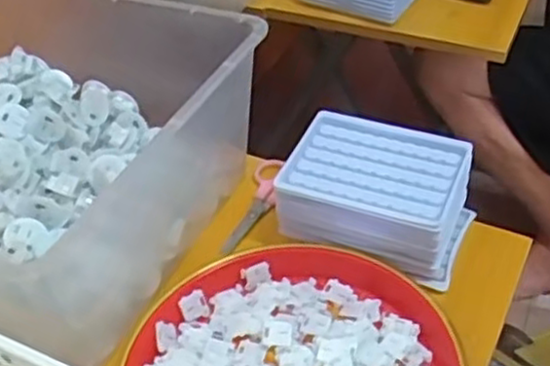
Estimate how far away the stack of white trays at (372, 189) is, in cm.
56.9
